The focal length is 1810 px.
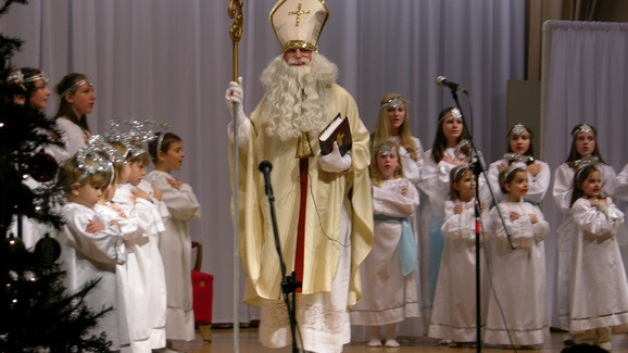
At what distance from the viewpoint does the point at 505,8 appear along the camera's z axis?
61.9 feet

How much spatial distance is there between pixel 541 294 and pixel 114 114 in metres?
4.91

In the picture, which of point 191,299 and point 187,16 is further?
point 187,16

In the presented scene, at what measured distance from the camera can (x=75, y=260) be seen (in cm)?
972

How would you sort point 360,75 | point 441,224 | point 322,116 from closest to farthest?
point 322,116
point 441,224
point 360,75

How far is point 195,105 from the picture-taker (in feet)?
57.7

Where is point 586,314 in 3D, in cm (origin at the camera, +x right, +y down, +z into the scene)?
(216, 110, 1439)

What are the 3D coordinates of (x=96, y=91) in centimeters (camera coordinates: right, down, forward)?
(-206, -80, 1713)

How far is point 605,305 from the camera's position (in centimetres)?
1426

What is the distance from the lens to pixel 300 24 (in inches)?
487

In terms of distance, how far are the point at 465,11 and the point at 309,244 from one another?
7.40 meters

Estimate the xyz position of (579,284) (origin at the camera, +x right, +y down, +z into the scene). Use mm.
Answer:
(2122, 859, 14474)

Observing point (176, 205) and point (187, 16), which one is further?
point (187, 16)

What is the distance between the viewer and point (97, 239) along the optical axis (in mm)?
9505

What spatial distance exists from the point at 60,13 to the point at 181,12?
48.1 inches

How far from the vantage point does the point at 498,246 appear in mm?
14489

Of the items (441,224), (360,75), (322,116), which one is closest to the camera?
(322,116)

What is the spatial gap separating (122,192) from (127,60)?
239 inches

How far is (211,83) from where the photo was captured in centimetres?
1764

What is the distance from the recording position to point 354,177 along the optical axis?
1240cm

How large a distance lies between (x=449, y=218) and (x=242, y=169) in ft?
8.36

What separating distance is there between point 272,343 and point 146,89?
5972 millimetres

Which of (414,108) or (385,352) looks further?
(414,108)
